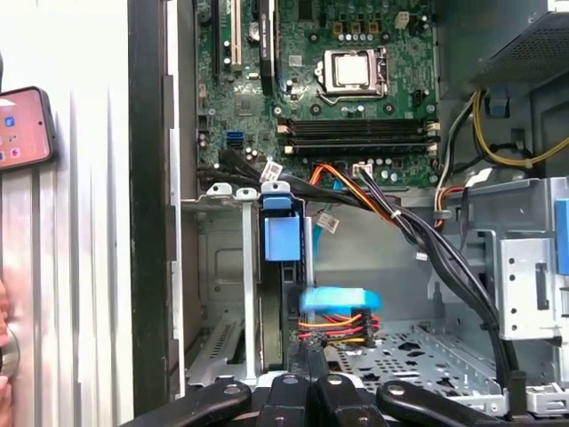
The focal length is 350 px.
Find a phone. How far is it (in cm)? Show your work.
Pixel: (22, 124)
Edges: (20, 89), (29, 164)
Size in pixels = sqrt((29 - 20)^2 + (164 - 89)^2) = 76 px
Physical size: about 7.7 cm
Depth = focal length * physical size / size in pixels = 350 * 7.7 / 76 = 35.5 cm
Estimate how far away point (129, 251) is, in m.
0.19
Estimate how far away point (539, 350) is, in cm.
22.4
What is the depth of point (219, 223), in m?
0.36
